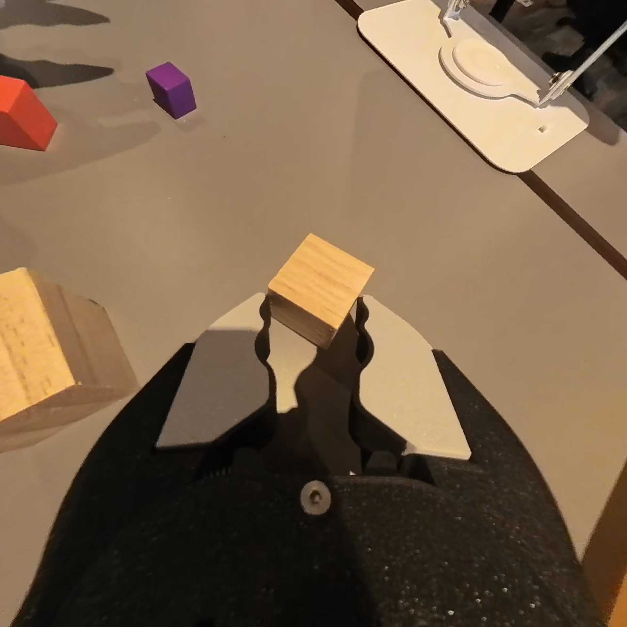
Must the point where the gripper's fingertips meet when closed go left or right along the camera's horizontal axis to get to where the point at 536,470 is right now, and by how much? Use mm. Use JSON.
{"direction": "right", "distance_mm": 49}

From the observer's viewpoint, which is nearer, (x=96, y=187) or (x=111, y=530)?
(x=111, y=530)

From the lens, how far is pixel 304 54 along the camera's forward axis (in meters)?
0.238

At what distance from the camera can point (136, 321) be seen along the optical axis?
0.481 ft

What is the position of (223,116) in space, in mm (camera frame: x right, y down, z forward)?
(-69, -151, 201)

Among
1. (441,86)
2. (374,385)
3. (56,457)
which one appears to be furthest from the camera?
(441,86)

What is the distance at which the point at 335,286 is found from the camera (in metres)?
0.127

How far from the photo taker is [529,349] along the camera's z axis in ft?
0.600

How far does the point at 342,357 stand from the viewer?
0.524 feet

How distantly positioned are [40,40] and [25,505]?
304 millimetres

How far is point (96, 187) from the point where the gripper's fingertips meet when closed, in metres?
0.155

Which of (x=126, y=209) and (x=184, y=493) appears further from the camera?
(x=126, y=209)

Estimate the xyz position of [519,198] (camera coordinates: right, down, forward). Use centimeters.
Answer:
(17.8, -9.9, 22.8)

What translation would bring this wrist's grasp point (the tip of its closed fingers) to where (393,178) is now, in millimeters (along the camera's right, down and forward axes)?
(65, -98, 68)

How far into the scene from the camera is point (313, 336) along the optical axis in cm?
14.8

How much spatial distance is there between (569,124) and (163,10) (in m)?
0.395

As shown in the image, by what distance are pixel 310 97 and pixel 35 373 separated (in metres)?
0.260

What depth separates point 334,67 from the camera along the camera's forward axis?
9.44 inches

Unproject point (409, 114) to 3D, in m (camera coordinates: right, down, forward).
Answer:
(0.087, -0.179, 0.237)

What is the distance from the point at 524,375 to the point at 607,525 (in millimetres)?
91

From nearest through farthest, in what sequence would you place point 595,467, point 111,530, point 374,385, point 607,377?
point 111,530 → point 374,385 → point 595,467 → point 607,377

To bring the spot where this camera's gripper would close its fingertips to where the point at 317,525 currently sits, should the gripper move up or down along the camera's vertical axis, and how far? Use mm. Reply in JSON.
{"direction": "down", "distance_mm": 47}

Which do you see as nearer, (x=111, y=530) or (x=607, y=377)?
(x=111, y=530)

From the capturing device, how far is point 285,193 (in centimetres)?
18.9

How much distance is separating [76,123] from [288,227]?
15.9 centimetres

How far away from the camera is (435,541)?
0.043 metres

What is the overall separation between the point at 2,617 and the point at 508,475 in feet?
0.630
